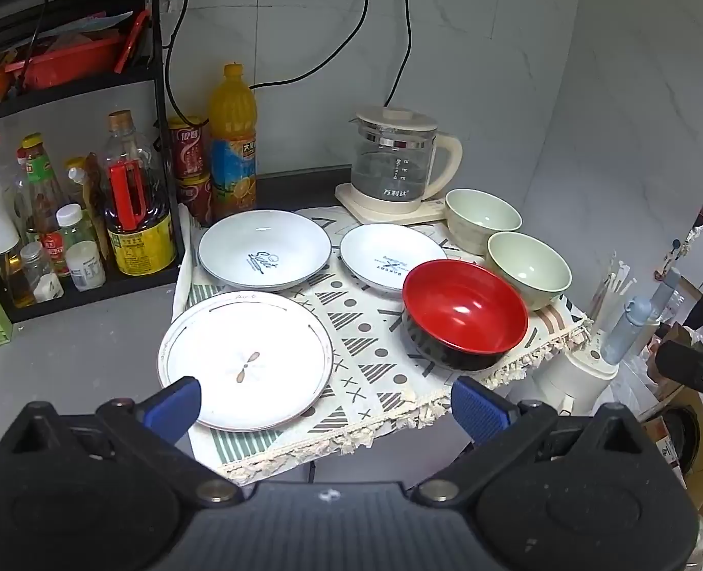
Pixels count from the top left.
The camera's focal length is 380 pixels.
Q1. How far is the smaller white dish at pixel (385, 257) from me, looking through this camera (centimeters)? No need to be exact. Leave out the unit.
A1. 61

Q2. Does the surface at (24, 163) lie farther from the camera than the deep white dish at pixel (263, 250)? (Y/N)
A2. N

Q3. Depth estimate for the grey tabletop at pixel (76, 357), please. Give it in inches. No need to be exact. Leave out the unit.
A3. 15

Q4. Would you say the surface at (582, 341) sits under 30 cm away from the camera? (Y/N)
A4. N

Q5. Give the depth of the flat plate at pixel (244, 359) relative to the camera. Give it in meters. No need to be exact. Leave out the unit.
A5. 0.42

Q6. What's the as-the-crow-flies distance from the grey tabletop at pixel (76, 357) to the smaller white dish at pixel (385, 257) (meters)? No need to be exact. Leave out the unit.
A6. 0.48

